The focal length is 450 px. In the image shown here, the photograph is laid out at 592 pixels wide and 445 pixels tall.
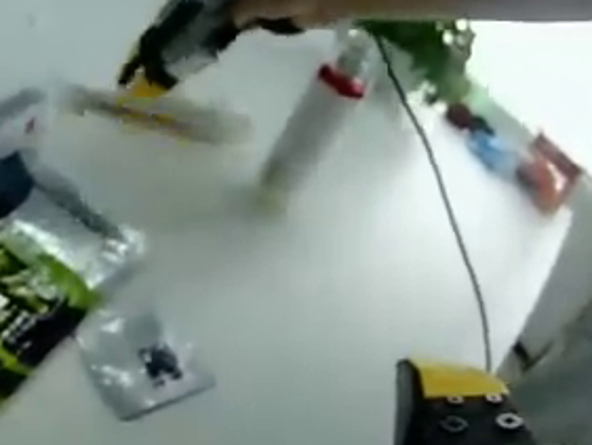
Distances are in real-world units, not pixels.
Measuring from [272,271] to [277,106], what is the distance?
343 millimetres

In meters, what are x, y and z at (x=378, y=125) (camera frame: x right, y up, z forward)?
(0.164, 0.179, 0.843)

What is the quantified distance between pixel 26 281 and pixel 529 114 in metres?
2.54

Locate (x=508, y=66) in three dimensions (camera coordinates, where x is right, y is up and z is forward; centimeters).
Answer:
(125.3, 78.8, 221.4)

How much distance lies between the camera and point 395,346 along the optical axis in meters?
0.35

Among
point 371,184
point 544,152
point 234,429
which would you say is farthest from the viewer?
point 544,152

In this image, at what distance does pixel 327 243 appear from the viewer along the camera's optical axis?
1.358 feet

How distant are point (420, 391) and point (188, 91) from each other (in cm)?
47.5

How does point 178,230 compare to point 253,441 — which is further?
point 178,230

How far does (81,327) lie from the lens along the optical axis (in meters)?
0.21

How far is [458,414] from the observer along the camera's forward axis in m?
0.09

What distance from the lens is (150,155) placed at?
363mm

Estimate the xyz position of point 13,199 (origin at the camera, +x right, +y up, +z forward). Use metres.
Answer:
(-0.170, 0.011, 0.234)

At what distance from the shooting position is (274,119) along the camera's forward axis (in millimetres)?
575

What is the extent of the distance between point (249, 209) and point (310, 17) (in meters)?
0.17

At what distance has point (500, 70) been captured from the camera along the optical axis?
2.25 m

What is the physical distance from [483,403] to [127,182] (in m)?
0.29

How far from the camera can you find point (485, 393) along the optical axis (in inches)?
3.93

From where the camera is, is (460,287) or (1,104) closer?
(1,104)

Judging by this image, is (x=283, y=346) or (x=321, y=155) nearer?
(x=283, y=346)

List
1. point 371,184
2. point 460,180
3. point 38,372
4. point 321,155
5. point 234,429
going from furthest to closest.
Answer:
1. point 460,180
2. point 371,184
3. point 321,155
4. point 234,429
5. point 38,372

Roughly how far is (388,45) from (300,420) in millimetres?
965

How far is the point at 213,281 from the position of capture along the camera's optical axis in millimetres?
296
